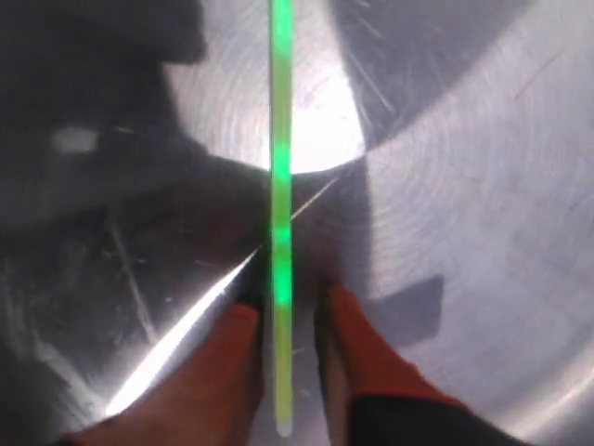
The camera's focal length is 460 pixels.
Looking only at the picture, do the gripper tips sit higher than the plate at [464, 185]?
No.
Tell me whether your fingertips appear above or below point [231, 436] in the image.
Above.
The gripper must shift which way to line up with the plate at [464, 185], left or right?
Right.
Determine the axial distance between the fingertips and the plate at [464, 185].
Approximately 1.2cm.
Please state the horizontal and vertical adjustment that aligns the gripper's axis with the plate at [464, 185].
Right 4.5cm; up 3.5cm.
